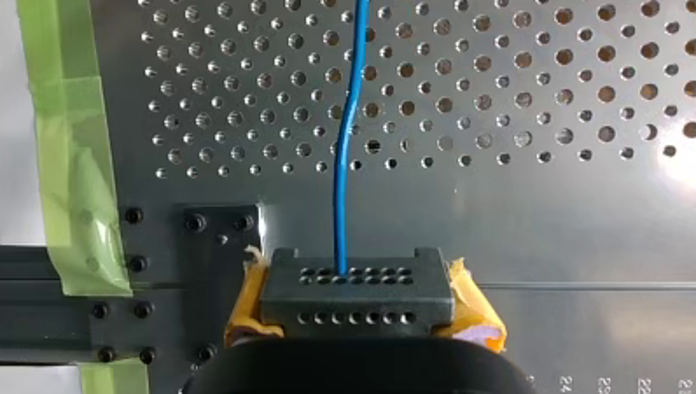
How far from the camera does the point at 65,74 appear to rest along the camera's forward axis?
323 mm

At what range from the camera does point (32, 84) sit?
0.33 meters

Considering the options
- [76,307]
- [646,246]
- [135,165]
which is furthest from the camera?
[76,307]

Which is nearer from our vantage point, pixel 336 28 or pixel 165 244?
pixel 336 28

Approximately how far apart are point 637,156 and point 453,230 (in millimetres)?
99

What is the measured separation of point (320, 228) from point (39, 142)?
186 mm

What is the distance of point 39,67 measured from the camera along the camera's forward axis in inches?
12.84

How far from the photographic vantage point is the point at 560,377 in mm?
290

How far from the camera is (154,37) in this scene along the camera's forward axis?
0.31m

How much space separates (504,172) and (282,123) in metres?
0.13

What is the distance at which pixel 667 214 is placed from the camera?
0.885 feet

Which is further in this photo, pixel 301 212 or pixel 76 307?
pixel 76 307

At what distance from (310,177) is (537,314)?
147 mm

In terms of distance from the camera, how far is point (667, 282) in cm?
27.3

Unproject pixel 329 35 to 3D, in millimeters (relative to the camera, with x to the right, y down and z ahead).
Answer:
(-10, -89, 292)

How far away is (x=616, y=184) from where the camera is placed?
0.27 metres

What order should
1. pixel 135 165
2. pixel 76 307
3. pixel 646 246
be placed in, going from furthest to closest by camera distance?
1. pixel 76 307
2. pixel 135 165
3. pixel 646 246

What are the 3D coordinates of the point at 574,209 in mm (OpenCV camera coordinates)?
(119, 6, 278)

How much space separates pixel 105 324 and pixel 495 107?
10.79 inches

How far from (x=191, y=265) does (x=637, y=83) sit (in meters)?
0.27

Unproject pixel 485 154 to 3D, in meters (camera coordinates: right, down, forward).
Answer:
(0.074, -0.022, 0.283)

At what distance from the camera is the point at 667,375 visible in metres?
0.28

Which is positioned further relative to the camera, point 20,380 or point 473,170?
point 20,380
